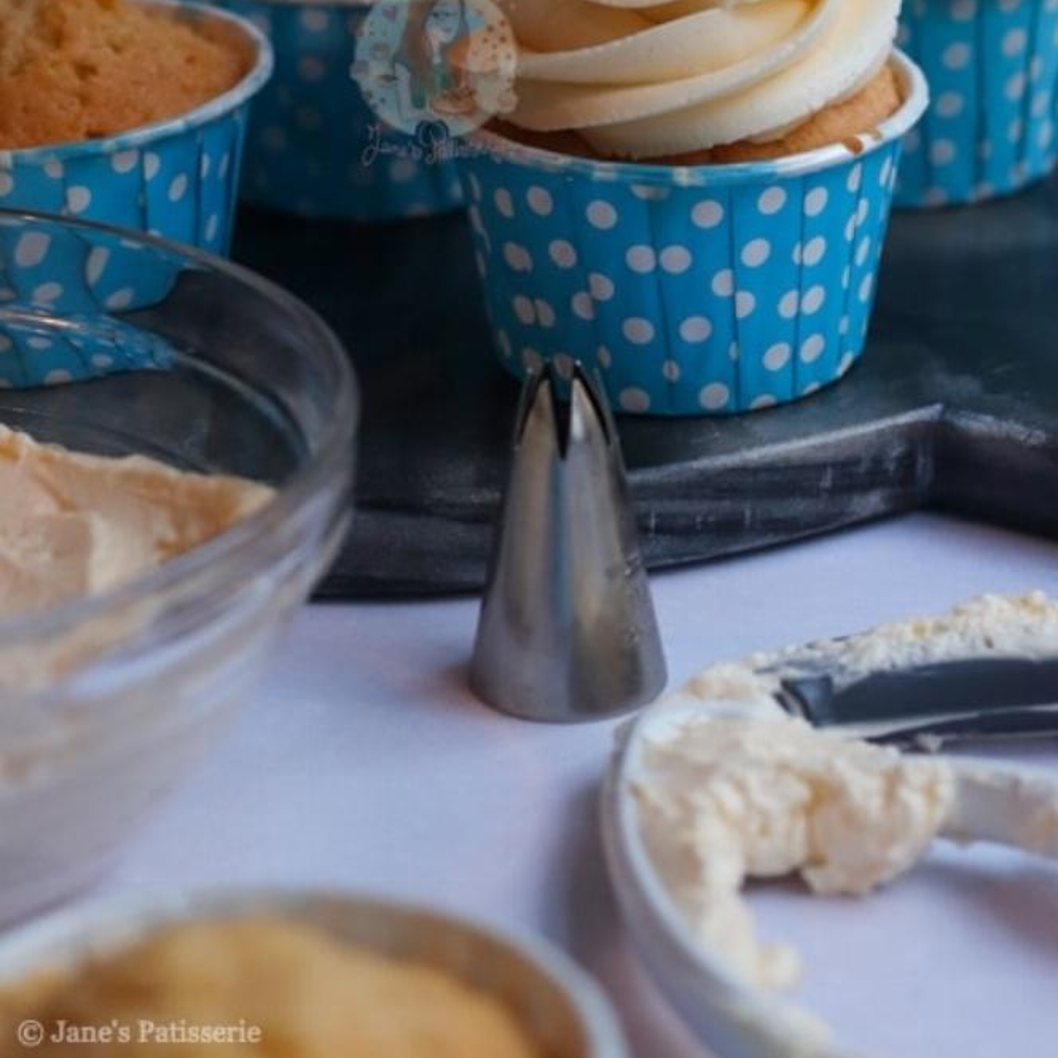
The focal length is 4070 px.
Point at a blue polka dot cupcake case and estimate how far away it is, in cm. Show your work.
Pixel: (685, 268)
Edge pixels: (483, 276), (877, 257)
Span in the image = √((877 - 483)² + (276 - 257)²) = 394 px
Physical span ≈ 5.6 cm
Distance = focal length · physical span / span in the image = 4070 · 5.6 / 394 = 57.8 cm
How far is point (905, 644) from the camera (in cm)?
51.6
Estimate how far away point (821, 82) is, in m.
0.569
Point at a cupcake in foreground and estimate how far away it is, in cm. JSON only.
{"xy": [690, 90], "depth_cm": 56.0}
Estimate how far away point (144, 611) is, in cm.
46.5
